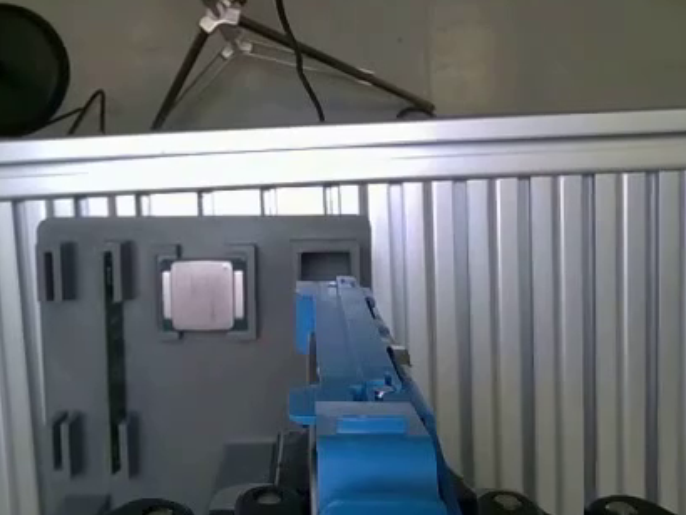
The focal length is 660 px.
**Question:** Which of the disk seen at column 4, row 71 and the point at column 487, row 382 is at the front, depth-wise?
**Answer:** point at column 487, row 382

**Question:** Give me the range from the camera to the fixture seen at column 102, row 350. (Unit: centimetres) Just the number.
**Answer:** 41

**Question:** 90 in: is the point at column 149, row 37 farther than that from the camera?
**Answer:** no

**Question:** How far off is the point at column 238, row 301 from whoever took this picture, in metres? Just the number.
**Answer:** 0.39

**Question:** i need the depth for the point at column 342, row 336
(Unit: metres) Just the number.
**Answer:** 0.17

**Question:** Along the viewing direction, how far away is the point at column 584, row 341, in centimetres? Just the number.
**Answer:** 43

